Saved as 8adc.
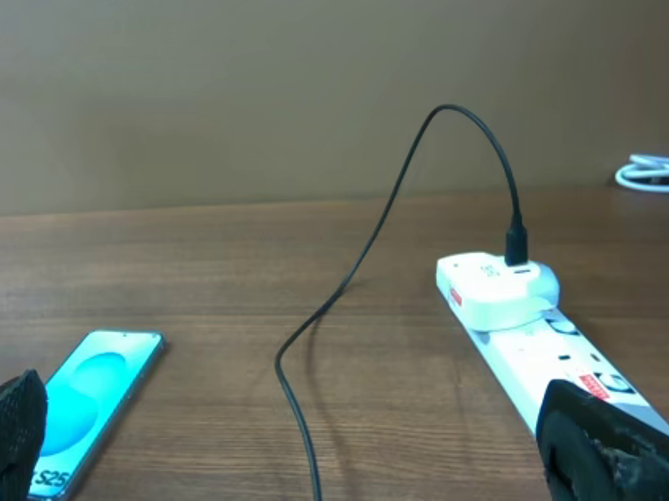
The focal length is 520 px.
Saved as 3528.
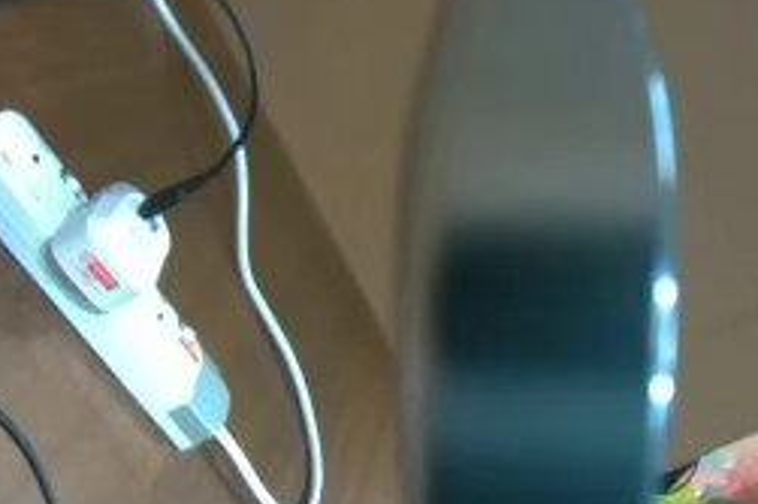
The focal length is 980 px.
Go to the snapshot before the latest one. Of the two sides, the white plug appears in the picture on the right.
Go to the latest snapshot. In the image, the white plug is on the left.
